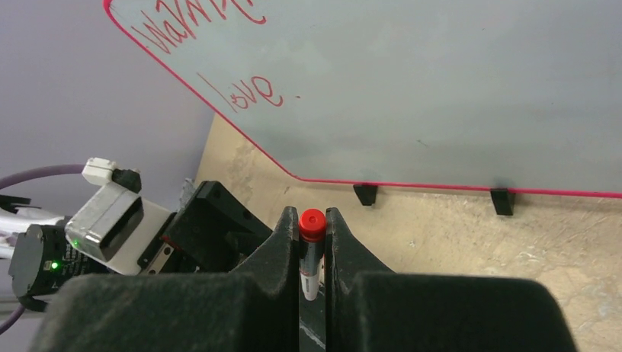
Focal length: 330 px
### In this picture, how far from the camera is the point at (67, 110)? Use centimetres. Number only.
62.5

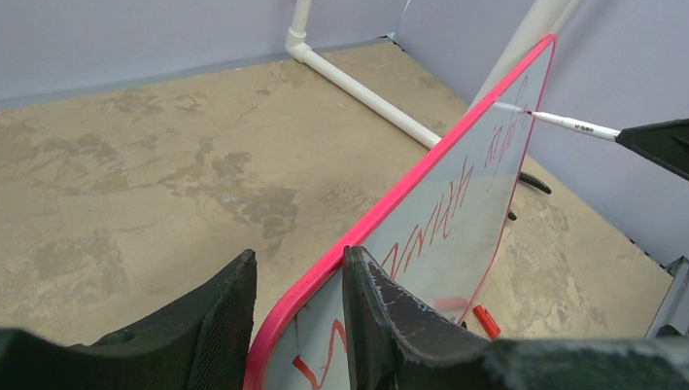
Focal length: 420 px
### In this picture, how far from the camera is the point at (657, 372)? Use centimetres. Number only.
3.4

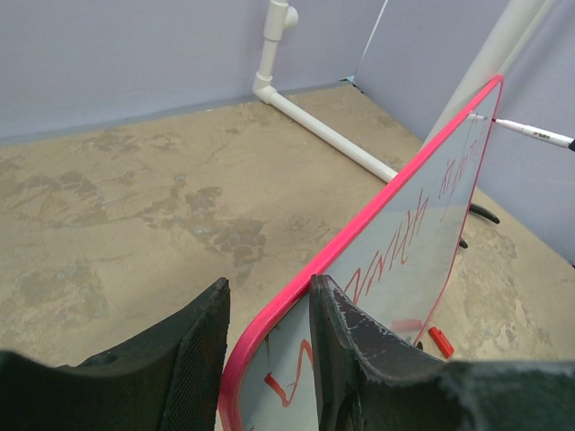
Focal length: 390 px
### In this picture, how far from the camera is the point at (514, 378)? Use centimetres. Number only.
3.3

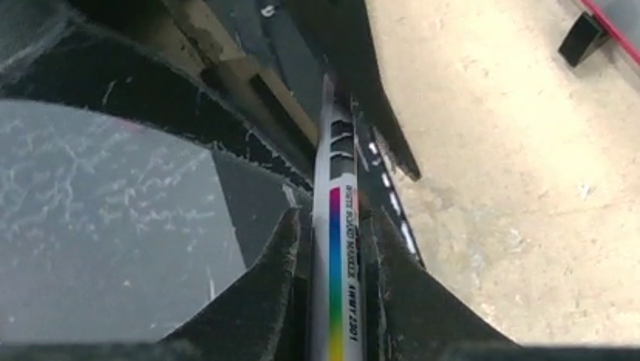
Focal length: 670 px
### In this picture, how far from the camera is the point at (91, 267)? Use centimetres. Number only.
50.3

